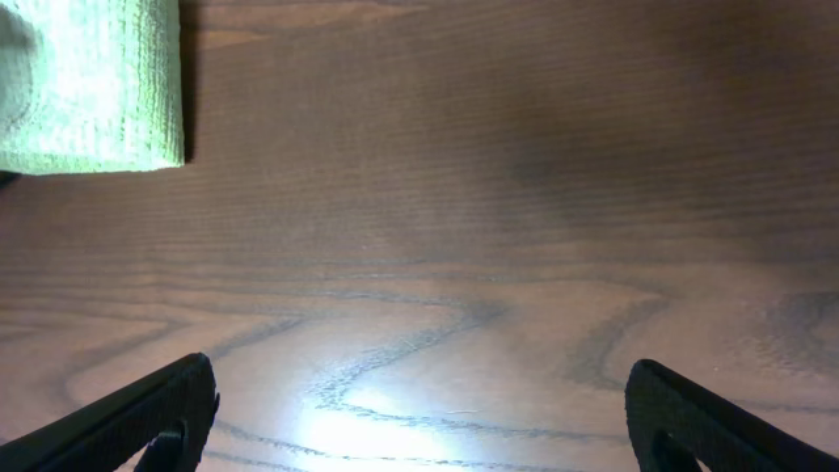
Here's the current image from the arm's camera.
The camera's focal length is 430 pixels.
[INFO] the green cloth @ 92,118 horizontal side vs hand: Left.
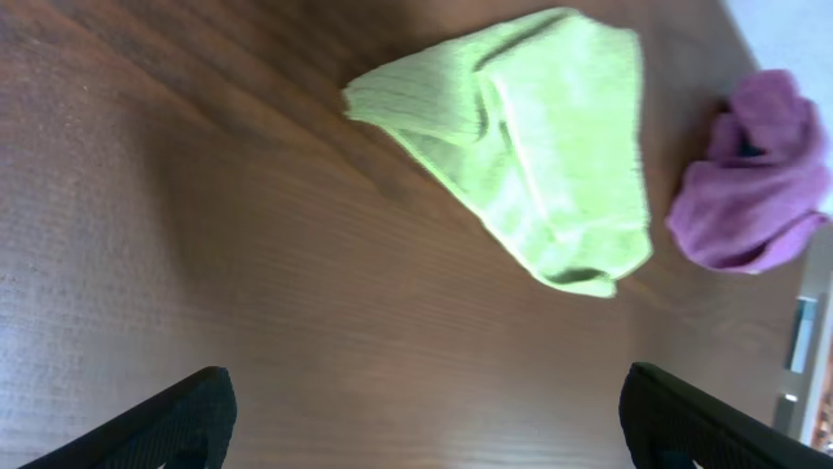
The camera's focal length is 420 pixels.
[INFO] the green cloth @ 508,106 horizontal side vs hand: Right.
